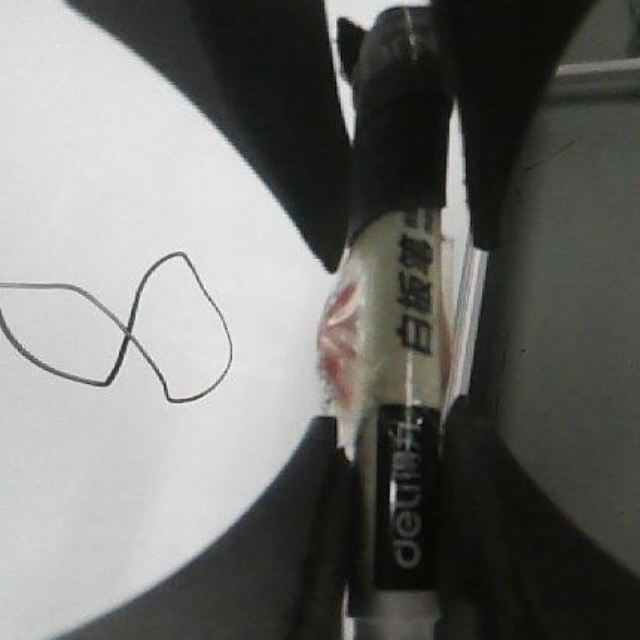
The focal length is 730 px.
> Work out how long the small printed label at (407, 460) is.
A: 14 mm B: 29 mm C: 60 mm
B
